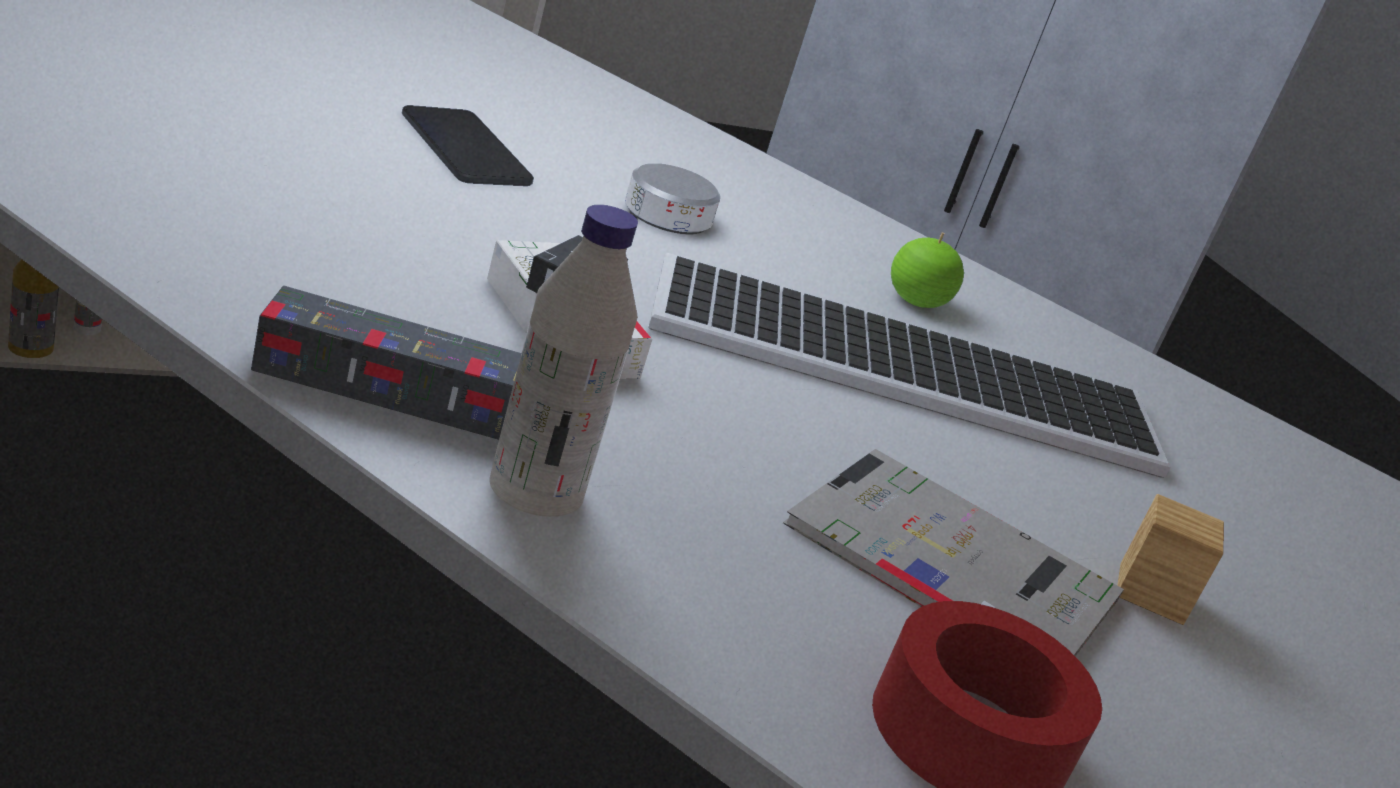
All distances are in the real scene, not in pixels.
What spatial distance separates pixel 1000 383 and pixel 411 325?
1.664 feet

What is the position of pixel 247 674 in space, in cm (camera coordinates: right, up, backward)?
(-57.5, -35.7, -185.4)

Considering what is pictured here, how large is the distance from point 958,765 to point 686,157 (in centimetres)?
88.5

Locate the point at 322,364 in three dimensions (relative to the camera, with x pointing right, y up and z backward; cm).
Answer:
(-24.0, 1.9, -92.8)

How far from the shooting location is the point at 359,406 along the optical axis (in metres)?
0.93

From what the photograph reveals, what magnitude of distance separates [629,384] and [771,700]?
0.33 m

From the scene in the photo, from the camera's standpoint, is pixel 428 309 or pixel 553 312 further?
pixel 428 309

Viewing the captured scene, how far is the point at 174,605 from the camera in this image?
1924 millimetres

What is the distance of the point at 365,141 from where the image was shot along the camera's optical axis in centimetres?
131.1

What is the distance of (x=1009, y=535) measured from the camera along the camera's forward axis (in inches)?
39.67

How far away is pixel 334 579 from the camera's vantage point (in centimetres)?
206.0

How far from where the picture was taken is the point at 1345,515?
121.7cm

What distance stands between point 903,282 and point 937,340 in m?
0.09

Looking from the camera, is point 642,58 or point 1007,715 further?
point 642,58

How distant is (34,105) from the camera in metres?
1.18

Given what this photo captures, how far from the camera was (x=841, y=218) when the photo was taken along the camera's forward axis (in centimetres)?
149.1

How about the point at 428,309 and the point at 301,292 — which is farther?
the point at 428,309

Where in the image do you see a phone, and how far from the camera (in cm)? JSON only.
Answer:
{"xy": [467, 146], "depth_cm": 134.8}
